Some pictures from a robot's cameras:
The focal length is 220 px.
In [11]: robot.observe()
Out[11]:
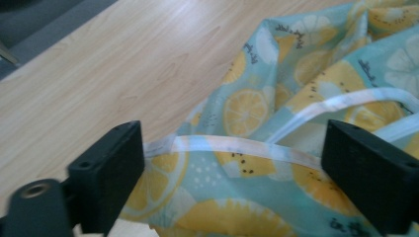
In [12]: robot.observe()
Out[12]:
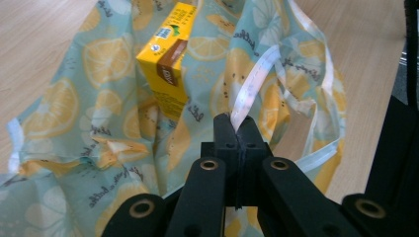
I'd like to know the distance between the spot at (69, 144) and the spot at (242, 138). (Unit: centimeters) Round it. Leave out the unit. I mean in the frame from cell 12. 18
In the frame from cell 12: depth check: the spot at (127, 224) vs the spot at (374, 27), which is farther spot at (374, 27)
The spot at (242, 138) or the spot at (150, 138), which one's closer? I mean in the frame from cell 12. spot at (242, 138)
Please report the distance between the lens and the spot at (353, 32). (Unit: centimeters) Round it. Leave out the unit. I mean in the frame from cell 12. 29
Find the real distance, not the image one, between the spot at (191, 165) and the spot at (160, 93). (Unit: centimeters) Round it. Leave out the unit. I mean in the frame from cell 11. 22
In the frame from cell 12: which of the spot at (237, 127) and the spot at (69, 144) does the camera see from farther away spot at (69, 144)
